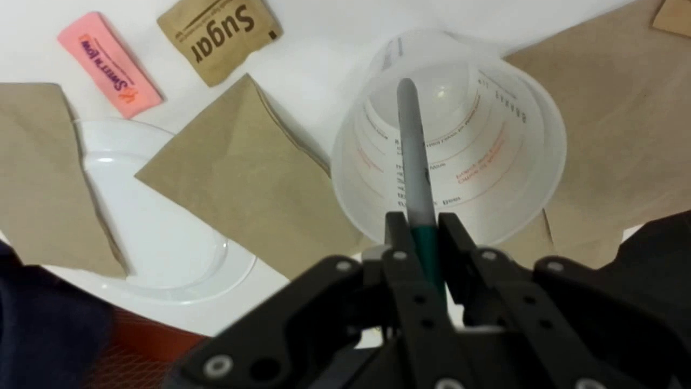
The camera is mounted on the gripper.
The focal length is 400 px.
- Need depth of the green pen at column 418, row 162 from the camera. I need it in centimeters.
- Around 17.5 cm.
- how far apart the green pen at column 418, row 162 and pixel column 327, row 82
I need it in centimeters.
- Around 10.8 cm.
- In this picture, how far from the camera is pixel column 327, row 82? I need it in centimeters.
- Around 25.5 cm.
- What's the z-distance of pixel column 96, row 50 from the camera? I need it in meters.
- Around 0.248 m.
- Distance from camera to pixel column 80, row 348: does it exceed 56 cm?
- Yes.
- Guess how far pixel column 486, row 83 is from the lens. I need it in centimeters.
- Around 20.8 cm.
